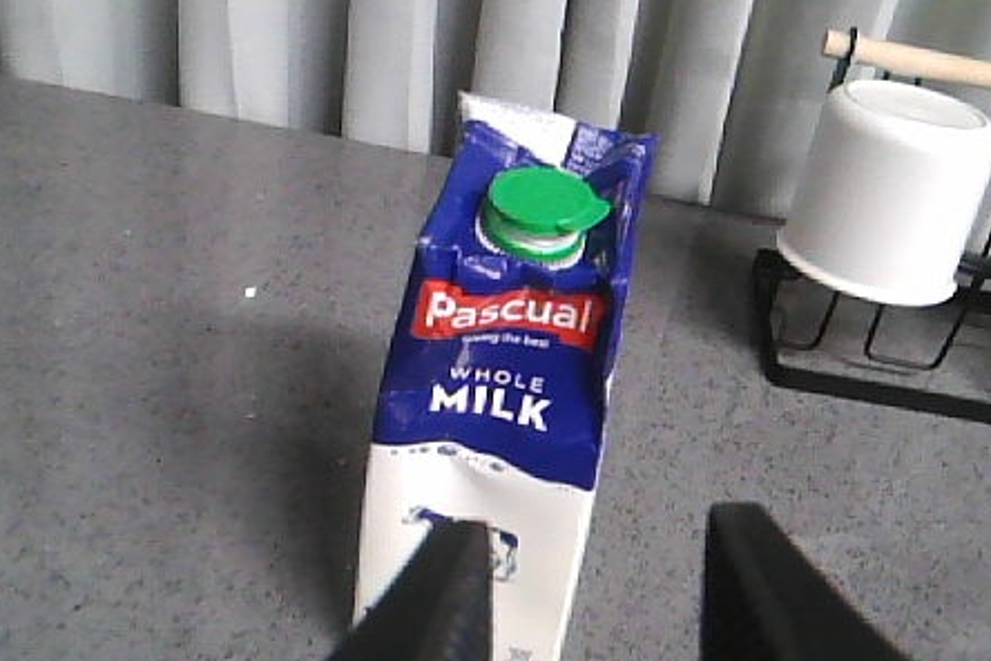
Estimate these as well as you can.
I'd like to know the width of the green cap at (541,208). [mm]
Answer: approx. 31 millimeters
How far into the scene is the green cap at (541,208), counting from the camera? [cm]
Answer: approx. 30.8 centimeters
